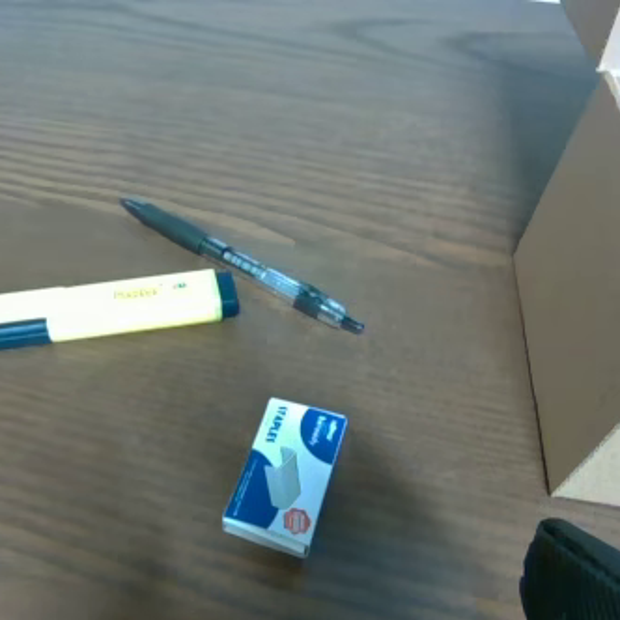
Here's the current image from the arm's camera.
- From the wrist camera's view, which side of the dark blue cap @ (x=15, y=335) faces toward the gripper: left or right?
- right
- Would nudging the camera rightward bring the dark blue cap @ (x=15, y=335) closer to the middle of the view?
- no
